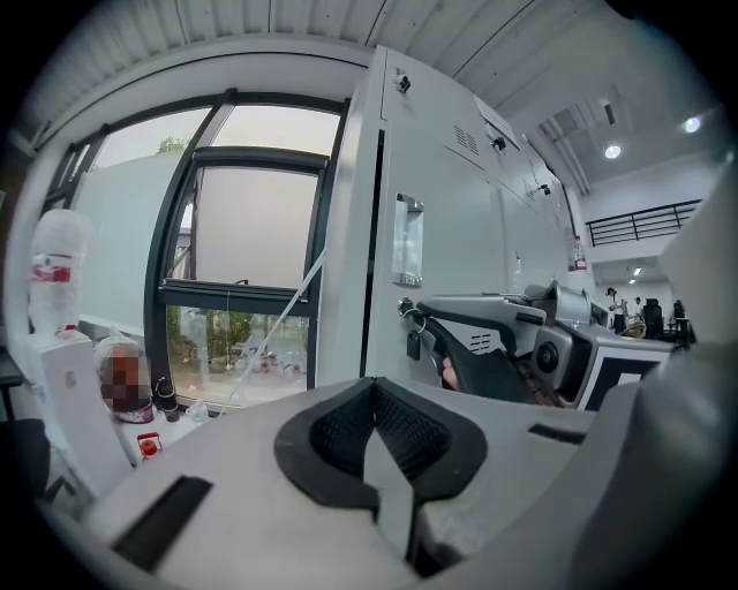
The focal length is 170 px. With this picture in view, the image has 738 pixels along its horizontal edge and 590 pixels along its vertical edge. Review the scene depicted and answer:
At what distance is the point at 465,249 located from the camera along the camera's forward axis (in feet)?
0.84

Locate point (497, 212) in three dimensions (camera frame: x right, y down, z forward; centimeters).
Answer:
(26.7, -17.1, 29.7)

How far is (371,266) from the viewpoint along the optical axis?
0.20 m

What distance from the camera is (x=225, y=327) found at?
2.798 feet

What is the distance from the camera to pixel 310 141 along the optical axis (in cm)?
87.4

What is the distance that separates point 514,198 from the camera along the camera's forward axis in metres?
0.33

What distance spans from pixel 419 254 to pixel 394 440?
0.20 meters

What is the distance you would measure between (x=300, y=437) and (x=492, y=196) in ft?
1.50

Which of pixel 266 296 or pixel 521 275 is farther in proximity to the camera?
pixel 266 296

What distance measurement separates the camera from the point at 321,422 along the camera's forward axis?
6.0cm

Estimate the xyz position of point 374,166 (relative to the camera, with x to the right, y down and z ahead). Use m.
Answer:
(0.006, -0.177, 0.209)

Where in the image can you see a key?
(412, 328)

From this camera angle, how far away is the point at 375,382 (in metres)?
0.10

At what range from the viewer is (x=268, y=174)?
33.28 inches

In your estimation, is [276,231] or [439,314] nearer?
[439,314]

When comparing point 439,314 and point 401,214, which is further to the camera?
point 401,214

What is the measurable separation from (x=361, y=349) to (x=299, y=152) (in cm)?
116.4

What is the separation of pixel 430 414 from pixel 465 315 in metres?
0.10
